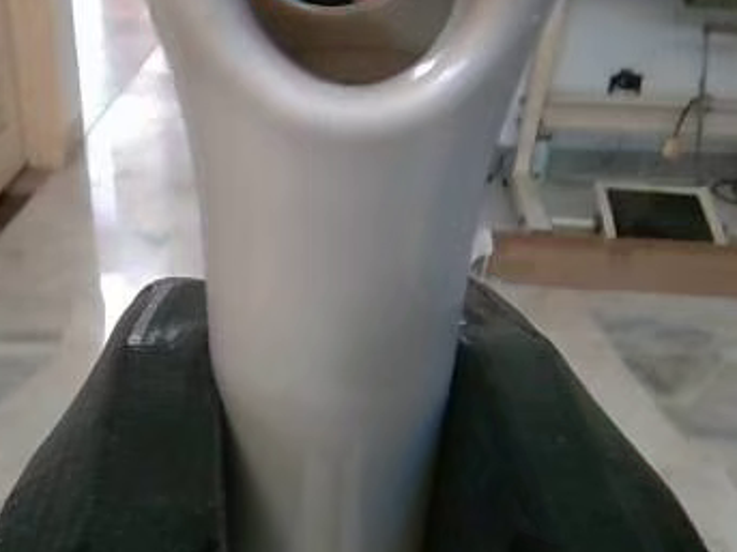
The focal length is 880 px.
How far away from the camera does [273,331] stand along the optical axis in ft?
0.213

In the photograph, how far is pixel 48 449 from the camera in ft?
0.274

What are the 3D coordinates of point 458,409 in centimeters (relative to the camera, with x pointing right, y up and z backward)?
(0.8, -1.2, -8.0)

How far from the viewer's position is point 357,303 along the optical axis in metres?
0.064

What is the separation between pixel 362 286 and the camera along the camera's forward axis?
0.063m

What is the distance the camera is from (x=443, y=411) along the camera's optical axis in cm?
7.9

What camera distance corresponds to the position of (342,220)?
6.1 centimetres

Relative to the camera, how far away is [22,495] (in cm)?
7.3

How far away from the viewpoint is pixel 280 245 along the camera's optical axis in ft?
0.205

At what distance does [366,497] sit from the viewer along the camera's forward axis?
0.075m

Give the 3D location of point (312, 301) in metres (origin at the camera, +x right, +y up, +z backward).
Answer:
(-0.004, -0.002, -0.063)
